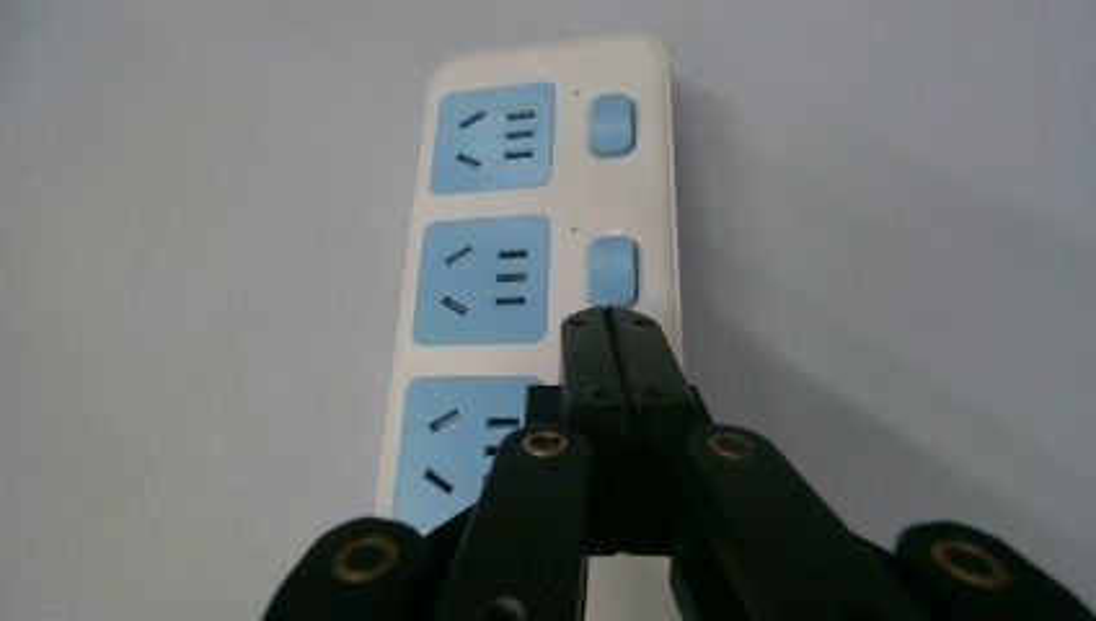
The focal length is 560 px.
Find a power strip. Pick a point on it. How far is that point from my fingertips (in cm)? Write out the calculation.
Where the fingertips would meet: pixel (591, 343), depth ≈ 11.2 cm
Power strip: pixel (546, 210), depth ≈ 14.3 cm
Forward = object depth - fingertip depth = 14.3 - 11.2 = 3.1 cm
Right of the fingertips ≈ -0.9 cm
Down from the fingertips ≈ -3.2 cm
Total distance = √(forward² + right² + down²) = √(3.1² + (-0.9)² + (-3.2)²) = 4.5 cm
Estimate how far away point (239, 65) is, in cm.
22.8
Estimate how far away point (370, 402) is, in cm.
16.8
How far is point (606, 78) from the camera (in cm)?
15.2
